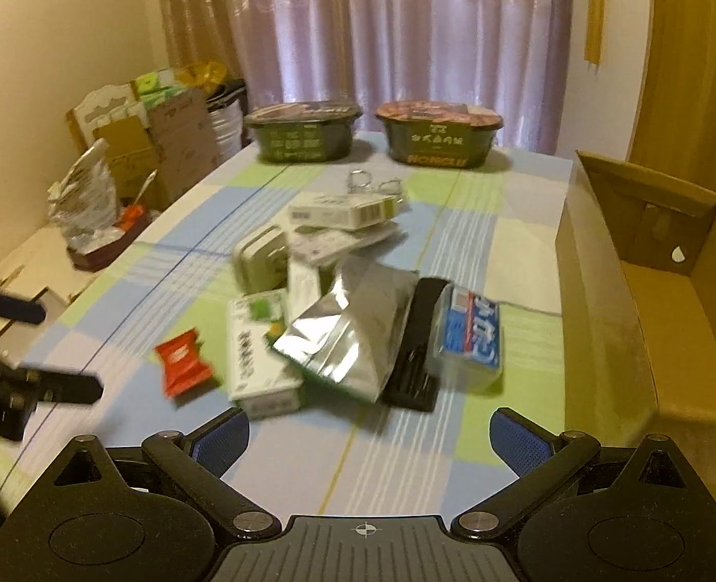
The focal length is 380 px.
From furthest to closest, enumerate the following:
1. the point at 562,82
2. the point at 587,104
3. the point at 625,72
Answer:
the point at 562,82
the point at 587,104
the point at 625,72

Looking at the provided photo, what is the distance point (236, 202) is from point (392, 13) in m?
1.19

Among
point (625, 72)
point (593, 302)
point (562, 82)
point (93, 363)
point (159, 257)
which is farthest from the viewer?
point (562, 82)

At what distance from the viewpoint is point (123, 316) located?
1.264ft

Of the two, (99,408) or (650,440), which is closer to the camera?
(650,440)

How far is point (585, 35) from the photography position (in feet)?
2.65

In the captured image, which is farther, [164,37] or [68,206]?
[164,37]

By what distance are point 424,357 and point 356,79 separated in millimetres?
1447

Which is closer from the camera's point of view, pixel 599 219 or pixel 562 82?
pixel 599 219

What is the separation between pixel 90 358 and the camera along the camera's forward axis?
0.34 m

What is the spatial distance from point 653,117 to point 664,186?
1.183 ft

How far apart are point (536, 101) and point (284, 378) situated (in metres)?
1.48

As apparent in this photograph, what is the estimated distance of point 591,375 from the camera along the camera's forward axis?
0.22 m

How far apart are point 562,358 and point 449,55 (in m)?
1.41

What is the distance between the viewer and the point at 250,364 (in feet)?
0.94

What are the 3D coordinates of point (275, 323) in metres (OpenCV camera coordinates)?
(-0.069, 0.026, 0.318)

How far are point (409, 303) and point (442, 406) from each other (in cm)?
10.6

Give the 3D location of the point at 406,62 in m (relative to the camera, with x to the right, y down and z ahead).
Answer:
(0.187, -0.922, 1.346)

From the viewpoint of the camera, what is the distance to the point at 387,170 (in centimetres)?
60.7

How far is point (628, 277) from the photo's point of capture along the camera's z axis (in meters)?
0.38

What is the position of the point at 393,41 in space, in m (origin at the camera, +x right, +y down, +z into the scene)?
(0.135, -0.991, 1.293)

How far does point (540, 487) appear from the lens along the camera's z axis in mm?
63

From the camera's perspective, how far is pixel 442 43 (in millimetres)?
1267
